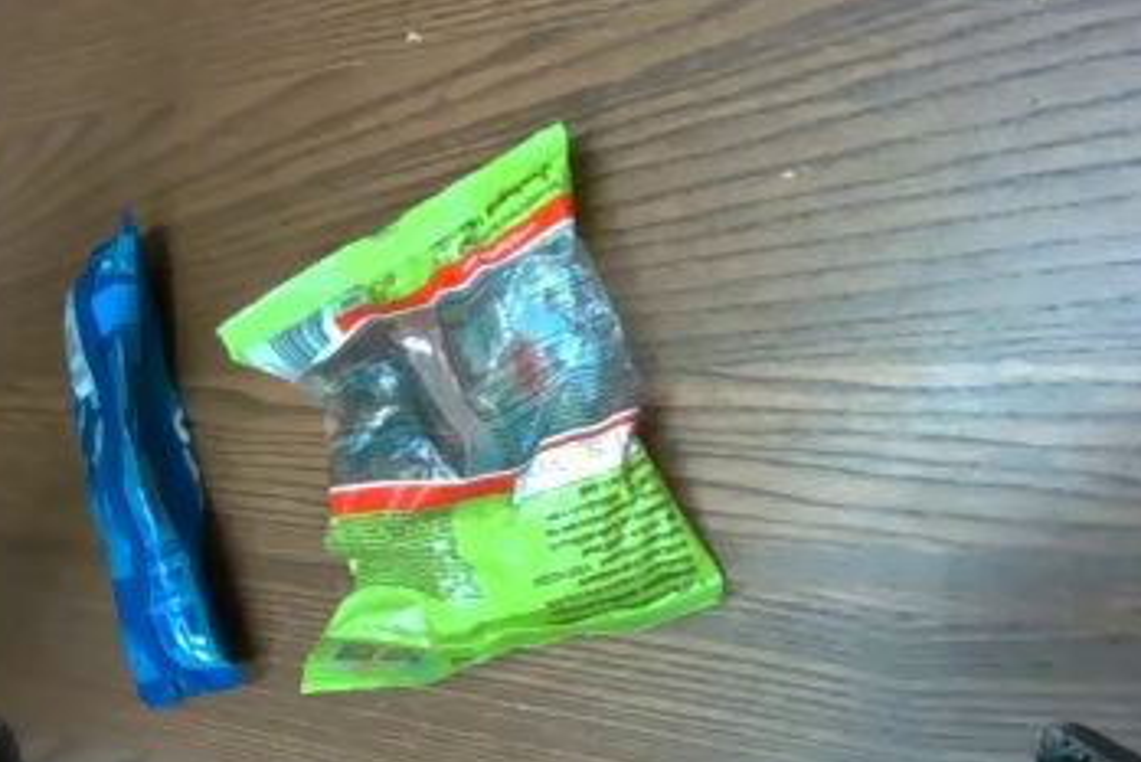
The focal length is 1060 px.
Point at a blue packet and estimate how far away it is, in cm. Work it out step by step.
Position in the image: (132, 446)
Endpoints: (94, 250), (188, 695)
Span in pixels = √((188 − 94)² + (695 − 250)²) = 455 px
Real span ≈ 18.7 cm
Distance from the camera = focal length × real span ÷ span in pixels = 1060 × 18.7 ÷ 455 = 43.6 cm
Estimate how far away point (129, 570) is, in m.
0.423
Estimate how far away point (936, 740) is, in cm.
30.5
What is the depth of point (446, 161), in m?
0.392
